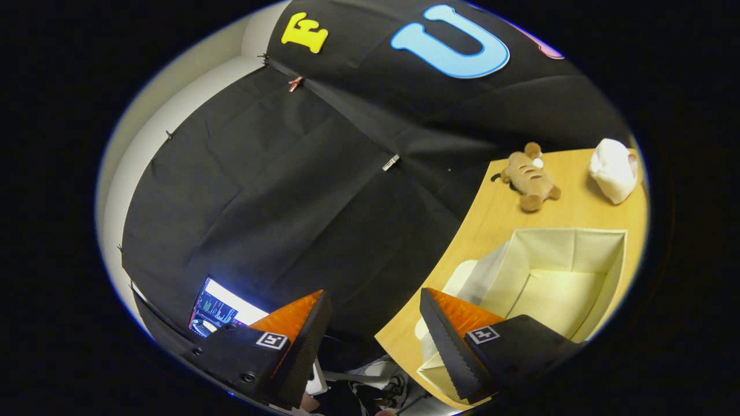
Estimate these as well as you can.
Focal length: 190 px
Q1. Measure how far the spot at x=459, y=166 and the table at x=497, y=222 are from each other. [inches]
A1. Roughly 18.6 in

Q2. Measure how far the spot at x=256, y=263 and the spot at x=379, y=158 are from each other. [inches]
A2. Roughly 32.2 in

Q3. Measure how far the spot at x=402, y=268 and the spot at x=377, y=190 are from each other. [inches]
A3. Roughly 18.1 in

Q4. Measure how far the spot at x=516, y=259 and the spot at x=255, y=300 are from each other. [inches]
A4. Roughly 38.1 in

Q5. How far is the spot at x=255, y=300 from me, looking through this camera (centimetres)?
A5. Roughly 67.0 cm

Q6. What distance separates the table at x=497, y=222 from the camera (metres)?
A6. Roughly 0.461 m

